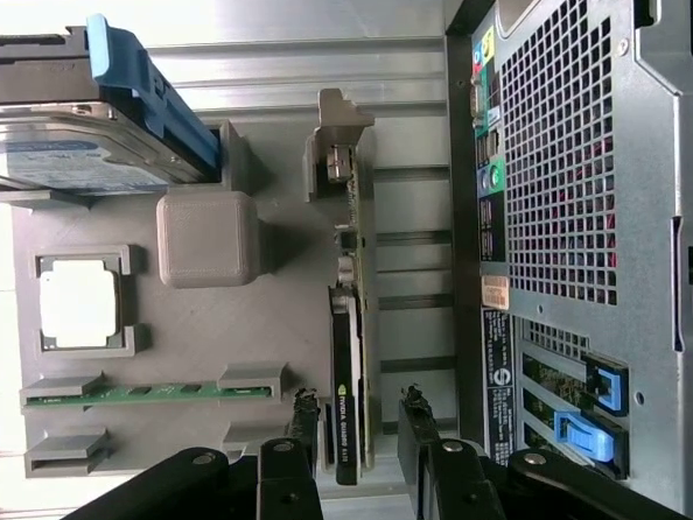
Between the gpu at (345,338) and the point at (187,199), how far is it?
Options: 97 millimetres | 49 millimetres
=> 97 millimetres
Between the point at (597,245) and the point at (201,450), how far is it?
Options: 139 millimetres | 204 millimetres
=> 139 millimetres
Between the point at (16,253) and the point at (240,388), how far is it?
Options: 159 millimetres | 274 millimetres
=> 159 millimetres
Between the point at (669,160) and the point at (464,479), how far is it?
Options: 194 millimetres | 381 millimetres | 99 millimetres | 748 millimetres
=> 99 millimetres
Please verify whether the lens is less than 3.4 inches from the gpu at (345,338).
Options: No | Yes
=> No
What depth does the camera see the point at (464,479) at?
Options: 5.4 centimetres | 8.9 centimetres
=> 8.9 centimetres
